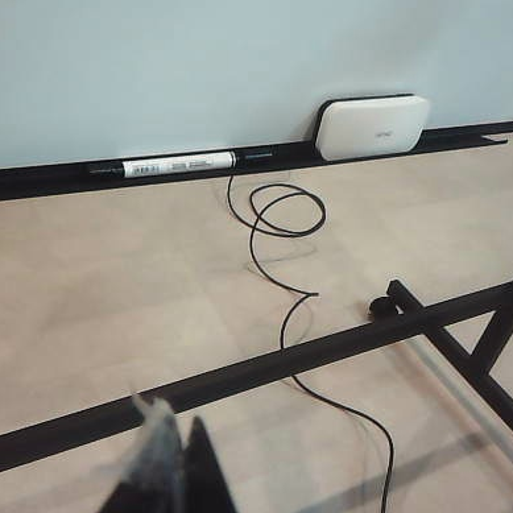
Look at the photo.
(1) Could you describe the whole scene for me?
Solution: A whiteboard on a black frame has a narrow black tray along its lower edge, holding a white marker and a white eraser-like block with a dark back. A thin black cable loops and curls below it, in front of a pale floor. At the bottom of the view are blurry dark gripper tips, with something pale and ragged on one of them.
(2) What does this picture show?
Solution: It shows the lower part of a whiteboard with a marker and a white block on its tray, and a thin black cable curling below.
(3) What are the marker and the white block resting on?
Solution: They are resting on the narrow black tray along the bottom of the whiteboard.
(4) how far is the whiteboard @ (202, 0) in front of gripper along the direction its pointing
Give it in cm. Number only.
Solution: 42.4
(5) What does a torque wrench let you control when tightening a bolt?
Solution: The amount of torque applied.
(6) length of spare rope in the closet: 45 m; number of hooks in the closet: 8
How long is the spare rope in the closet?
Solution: 45 m
